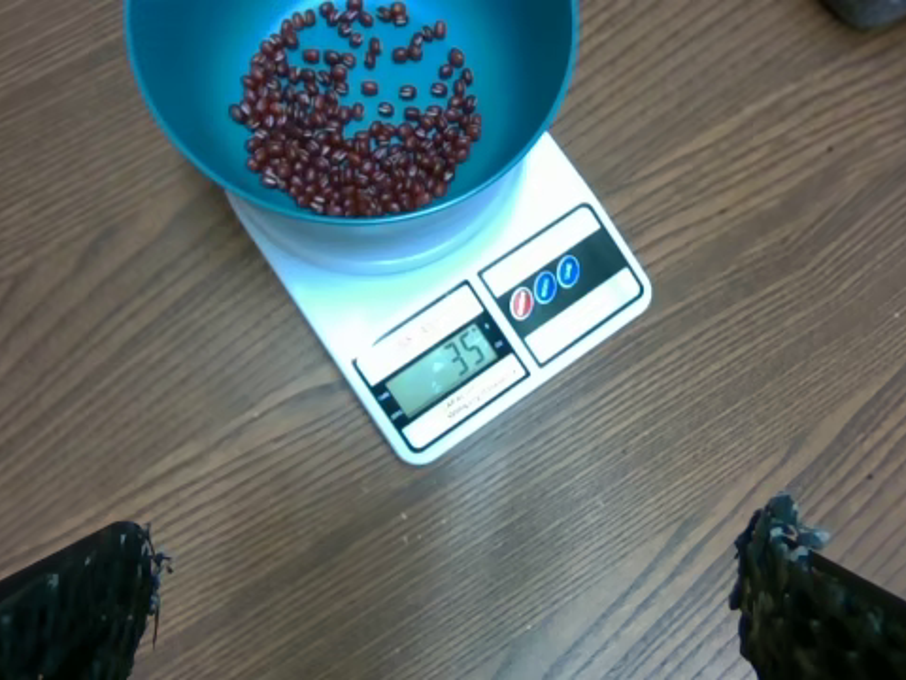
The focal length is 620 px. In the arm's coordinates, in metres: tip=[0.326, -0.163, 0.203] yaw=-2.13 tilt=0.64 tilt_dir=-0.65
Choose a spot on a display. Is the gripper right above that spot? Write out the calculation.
Display: at (461, 357)
Where the gripper would land: (421, 487)
Offset right in the picture ≈ 0.017 m
Offset up in the picture ≈ 0.061 m
Picture right, in the arm's axes = (cos(yaw), sin(yaw)) = (cos(-2.13), sin(-2.13)) = (-0.531, -0.848)
Picture up, in the arm's axes = (-sin(yaw), cos(yaw)) = (0.848, -0.531)
Move = offset right · picture right + offset up · picture up = 0.017 · (-0.531, -0.848) + 0.061 · (0.848, -0.531) = (0.043, -0.047) m
New position = tip + move = (0.326, -0.163) + (0.043, -0.047) = (0.369, -0.210) m
Length of the move = √(0.043² + (-0.047)²) = 0.064 m
Lined up (within 0.02 m)? 0.064 ≥ 0.02, so no
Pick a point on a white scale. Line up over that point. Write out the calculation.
White scale: at (457, 301)
Where the gripper would land: (421, 487)
Offset right in the picture ≈ 0.015 m
Offset up in the picture ≈ 0.089 m
Picture right, in the arm's axes = (cos(yaw), sin(yaw)) = (cos(-2.13), sin(-2.13)) = (-0.531, -0.848)
Picture up, in the arm's axes = (-sin(yaw), cos(yaw)) = (0.848, -0.531)
Move = offset right · picture right + offset up · picture up = 0.015 · (-0.531, -0.848) + 0.089 · (0.848, -0.531) = (0.068, -0.060) m
New position = tip + move = (0.326, -0.163) + (0.068, -0.060) = (0.394, -0.223) m
Length of the move = √(0.068² + (-0.060)²) = 0.091 m
Lined up already (within 0.02 m)? 0.091 ≥ 0.02, so no
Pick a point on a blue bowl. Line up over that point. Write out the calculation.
Blue bowl: at (193, 36)
Where the gripper would land: (421, 487)
Offset right in the picture ≈ -0.100 m
Offset up in the picture ≈ 0.185 m
Picture right, in the arm's axes = (cos(yaw), sin(yaw)) = (cos(-2.13), sin(-2.13)) = (-0.531, -0.848)
Picture up, in the arm's axes = (-sin(yaw), cos(yaw)) = (0.848, -0.531)
Move = offset right · picture right + offset up · picture up = -0.100 · (-0.531, -0.848) + 0.185 · (0.848, -0.531) = (0.210, -0.013) m
New position = tip + move = (0.326, -0.163) + (0.210, -0.013) = (0.536, -0.176) m
Length of the move = √(0.210² + (-0.013)²) = 0.210 m
Lined up already (within 0.02 m)? 0.210 ≥ 0.02, so no
